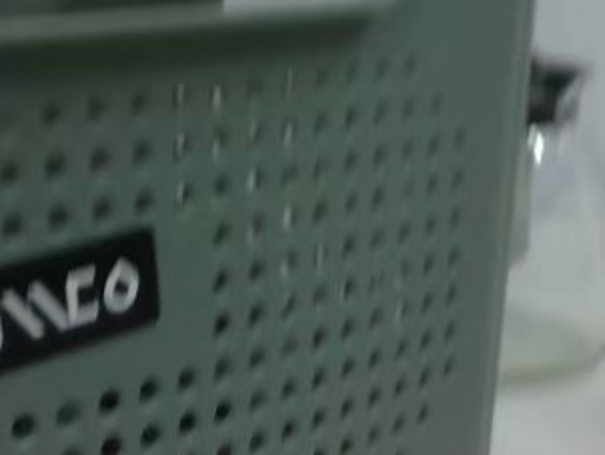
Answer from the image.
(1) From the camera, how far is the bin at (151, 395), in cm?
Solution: 26.3 centimetres.
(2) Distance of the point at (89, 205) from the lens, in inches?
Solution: 9.5 inches.
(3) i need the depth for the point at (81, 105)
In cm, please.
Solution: 23.5 centimetres.
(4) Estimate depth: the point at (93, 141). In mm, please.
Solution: 239 millimetres.
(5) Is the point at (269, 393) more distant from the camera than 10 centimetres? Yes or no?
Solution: Yes.
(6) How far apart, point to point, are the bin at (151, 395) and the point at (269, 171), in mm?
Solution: 56 millimetres.
